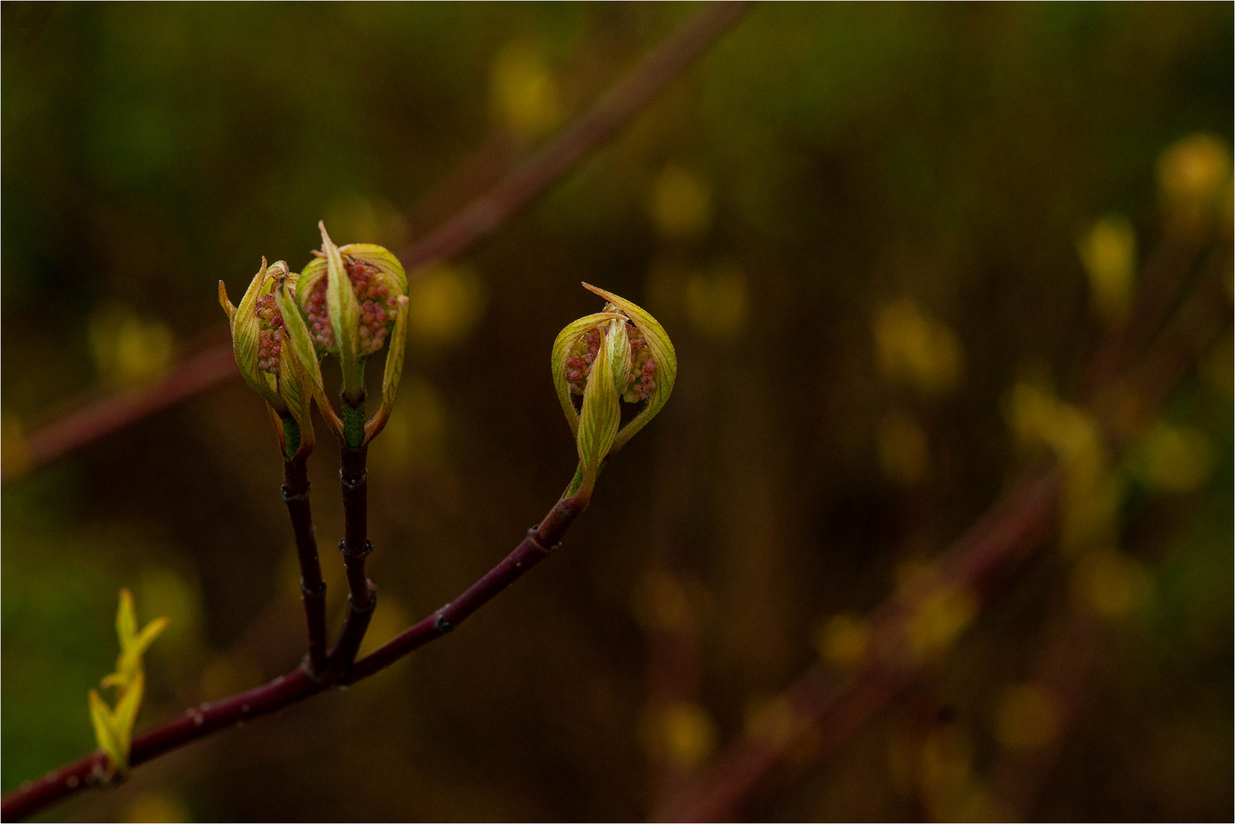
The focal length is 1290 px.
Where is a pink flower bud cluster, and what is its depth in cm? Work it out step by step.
Pixel: (367, 300)
Edge pixels: (313, 335), (387, 287)
Size in the image = √((387 − 313)² + (335 − 287)²) = 88 px
Real size ≈ 1.2 cm
Distance = focal length × real size ÷ size in the image = 1290 × 1.2 ÷ 88 = 17.6 cm
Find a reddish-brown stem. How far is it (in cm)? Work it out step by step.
Pixel: (477, 590)
Edge pixels: (343, 682), (586, 504)
Size in the image = √((586 − 343)² + (682 − 504)²) = 301 px
Real size ≈ 4.6 cm
Distance = focal length × real size ÷ size in the image = 1290 × 4.6 ÷ 301 = 19.7 cm
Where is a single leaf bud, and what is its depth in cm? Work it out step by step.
Pixel: (612, 377)
Edge pixels: (584, 493), (626, 300)
Size in the image = √((626 − 584)² + (493 − 300)²) = 198 px
Real size ≈ 2.9 cm
Distance = focal length × real size ÷ size in the image = 1290 × 2.9 ÷ 198 = 18.9 cm
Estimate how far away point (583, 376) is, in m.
0.193
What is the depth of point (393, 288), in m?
0.183
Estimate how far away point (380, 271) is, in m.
0.184
